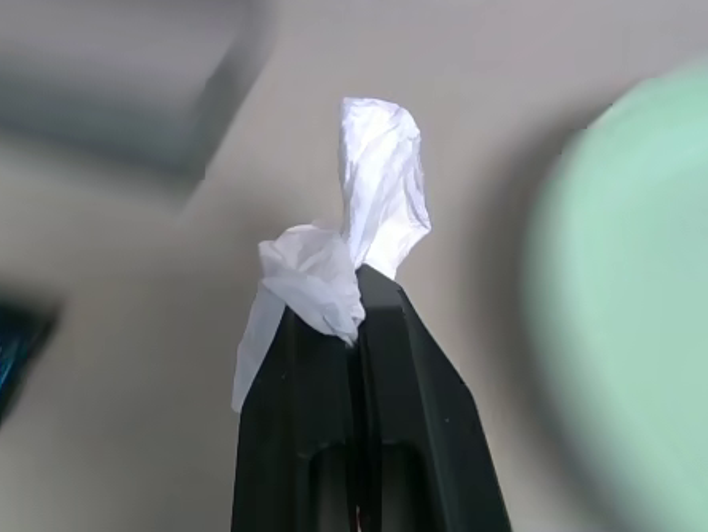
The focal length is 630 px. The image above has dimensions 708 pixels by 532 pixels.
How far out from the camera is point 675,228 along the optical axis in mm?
221

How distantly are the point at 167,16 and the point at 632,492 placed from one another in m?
0.253

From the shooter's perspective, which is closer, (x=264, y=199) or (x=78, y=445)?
(x=78, y=445)

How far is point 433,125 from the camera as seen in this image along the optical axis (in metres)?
0.251

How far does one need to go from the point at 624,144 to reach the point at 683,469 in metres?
0.106

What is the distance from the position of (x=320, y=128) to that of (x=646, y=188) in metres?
0.120

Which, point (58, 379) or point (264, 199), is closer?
point (58, 379)

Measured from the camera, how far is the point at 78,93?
0.212 meters

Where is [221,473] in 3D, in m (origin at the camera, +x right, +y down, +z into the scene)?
(-0.038, 0.059, 0.176)

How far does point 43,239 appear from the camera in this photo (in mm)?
210

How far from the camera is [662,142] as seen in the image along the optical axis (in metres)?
0.227

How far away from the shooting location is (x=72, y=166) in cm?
22.8

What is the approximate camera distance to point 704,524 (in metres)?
0.174

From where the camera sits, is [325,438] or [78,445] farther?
[78,445]

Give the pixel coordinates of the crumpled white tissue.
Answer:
(347, 246)

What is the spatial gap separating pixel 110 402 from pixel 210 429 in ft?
0.105

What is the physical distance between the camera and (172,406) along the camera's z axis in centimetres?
18.5

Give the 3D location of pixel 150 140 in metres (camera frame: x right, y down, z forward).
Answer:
(-0.069, -0.043, 0.207)
